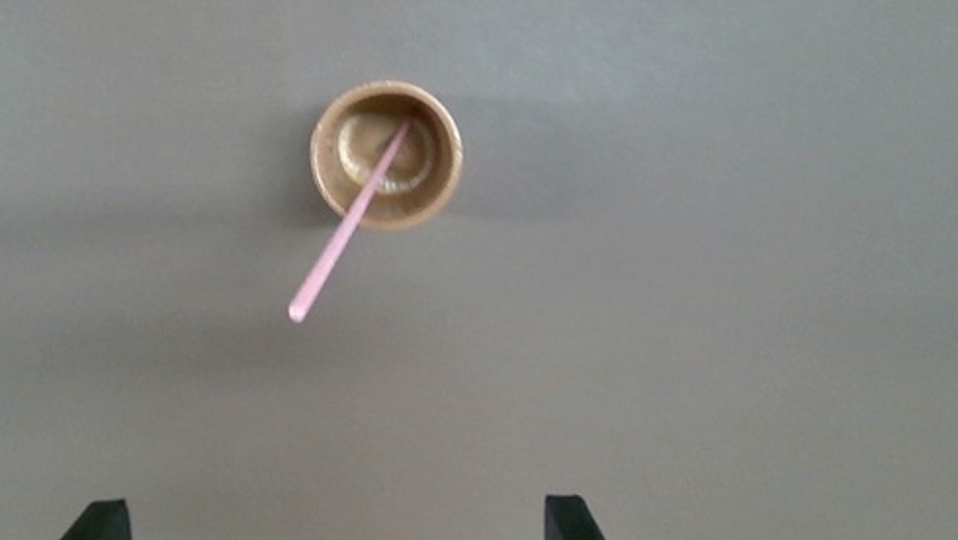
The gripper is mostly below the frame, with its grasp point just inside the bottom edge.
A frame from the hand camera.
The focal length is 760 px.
how about the orange-brown cup, up or down from the gripper axis in the gripper cam?
Answer: Up in the wrist-cam view.
What side-to-side motion aligns the claw with the thin pink chopstick, in inches?
Answer: From here, 0.9 in left.
how far in front of the tool tip is the orange-brown cup, along the approach
Use inches.
Answer: 13.8 in from the fingertips.
For alignment with the thin pink chopstick, how much vertical motion in the tool frame does the gripper need, in inches?
Answer: The thin pink chopstick is 0.6 in up.
fingertips to the thin pink chopstick, forward component along the gripper's pointing direction only, in inches?
Answer: Looks like 8.0 in.
